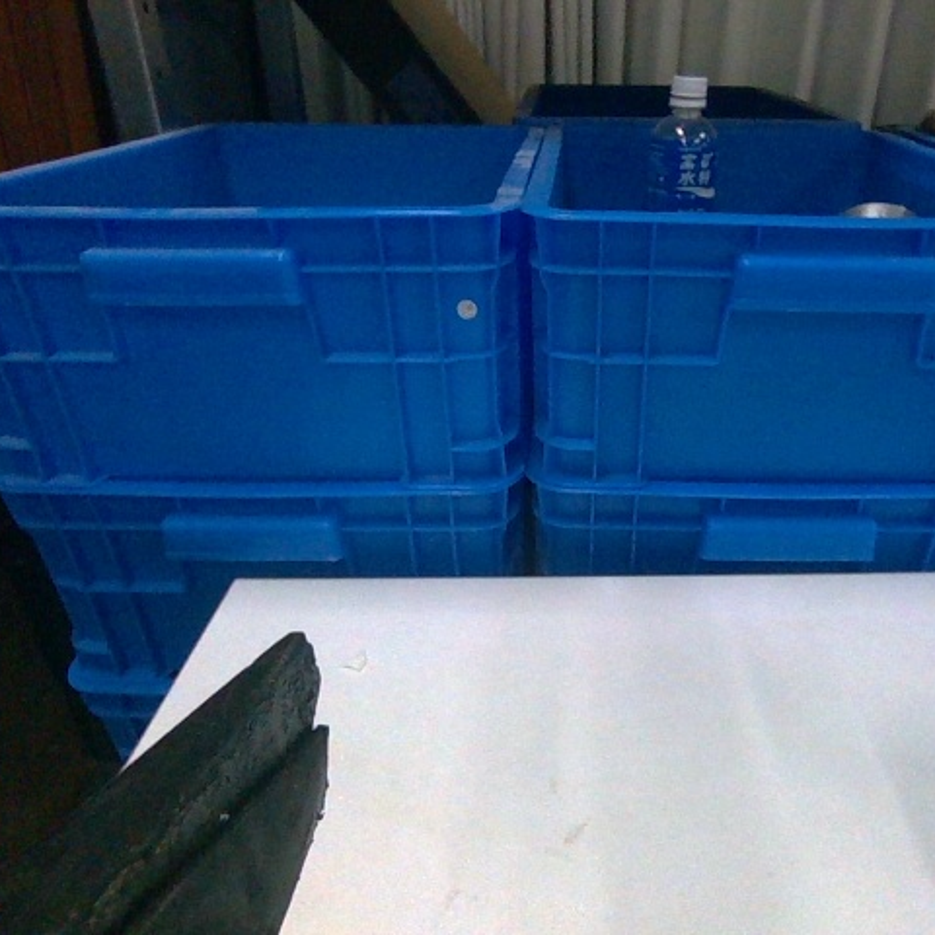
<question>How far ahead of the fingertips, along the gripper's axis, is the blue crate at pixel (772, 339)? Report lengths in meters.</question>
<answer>0.325 m</answer>
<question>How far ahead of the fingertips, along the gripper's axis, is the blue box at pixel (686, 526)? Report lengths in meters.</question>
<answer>0.324 m</answer>
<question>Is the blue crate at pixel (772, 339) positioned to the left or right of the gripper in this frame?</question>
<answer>Right</answer>
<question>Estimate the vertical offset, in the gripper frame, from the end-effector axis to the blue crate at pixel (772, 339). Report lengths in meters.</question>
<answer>0.076 m down</answer>
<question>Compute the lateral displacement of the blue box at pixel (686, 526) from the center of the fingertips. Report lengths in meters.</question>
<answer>0.058 m to the right</answer>
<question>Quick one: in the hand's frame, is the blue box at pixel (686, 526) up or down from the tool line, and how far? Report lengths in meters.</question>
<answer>0.195 m down</answer>
